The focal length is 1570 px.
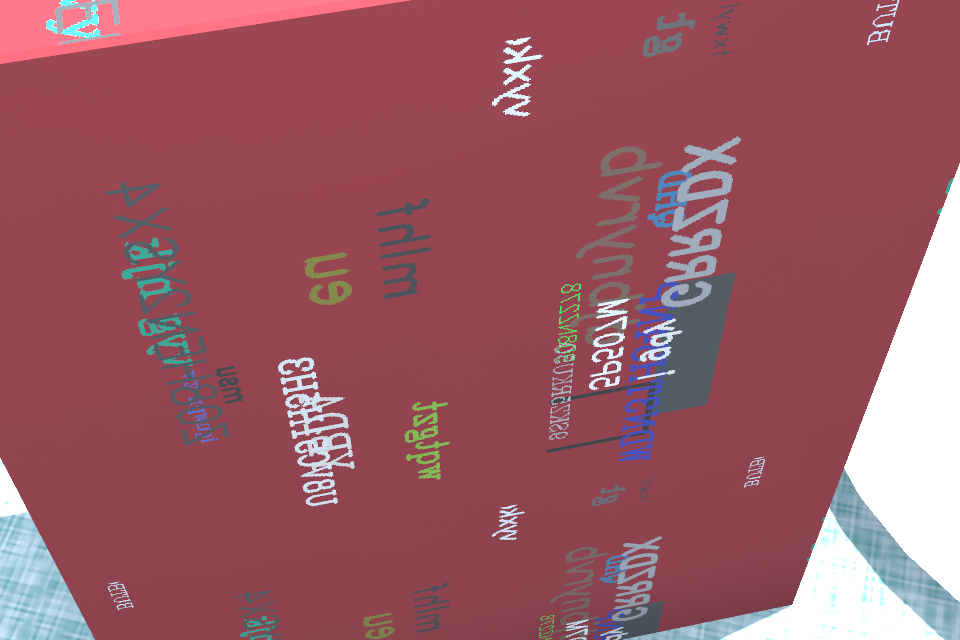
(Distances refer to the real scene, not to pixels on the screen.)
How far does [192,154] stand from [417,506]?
0.109 meters

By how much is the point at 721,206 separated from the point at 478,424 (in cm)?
6.3

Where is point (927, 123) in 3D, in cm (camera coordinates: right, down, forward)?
(6.5, -2.9, 22.9)

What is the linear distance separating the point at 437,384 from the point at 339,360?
0.020m

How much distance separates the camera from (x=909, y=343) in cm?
40.3

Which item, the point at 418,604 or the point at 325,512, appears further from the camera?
the point at 418,604

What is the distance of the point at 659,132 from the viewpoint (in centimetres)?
21.7

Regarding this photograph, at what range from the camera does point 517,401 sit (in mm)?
268

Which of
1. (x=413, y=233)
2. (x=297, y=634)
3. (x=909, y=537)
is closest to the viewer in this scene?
(x=413, y=233)

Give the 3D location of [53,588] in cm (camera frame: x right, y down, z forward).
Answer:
(-10.2, 6.4, 37.5)

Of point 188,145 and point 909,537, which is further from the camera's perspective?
point 909,537

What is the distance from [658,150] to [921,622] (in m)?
0.193

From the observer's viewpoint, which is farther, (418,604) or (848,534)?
(848,534)

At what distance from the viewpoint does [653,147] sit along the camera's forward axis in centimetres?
22.0

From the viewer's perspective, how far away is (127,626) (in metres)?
0.306

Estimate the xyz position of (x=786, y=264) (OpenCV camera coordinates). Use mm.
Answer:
(49, -9, 251)

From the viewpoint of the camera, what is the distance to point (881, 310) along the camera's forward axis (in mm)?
269

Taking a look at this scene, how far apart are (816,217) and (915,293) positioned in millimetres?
181

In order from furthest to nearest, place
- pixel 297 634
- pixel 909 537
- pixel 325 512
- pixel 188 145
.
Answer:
pixel 909 537, pixel 297 634, pixel 325 512, pixel 188 145

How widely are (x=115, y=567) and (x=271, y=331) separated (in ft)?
0.245

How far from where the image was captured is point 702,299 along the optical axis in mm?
254

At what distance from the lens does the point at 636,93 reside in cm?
21.0

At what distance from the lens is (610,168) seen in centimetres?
22.1
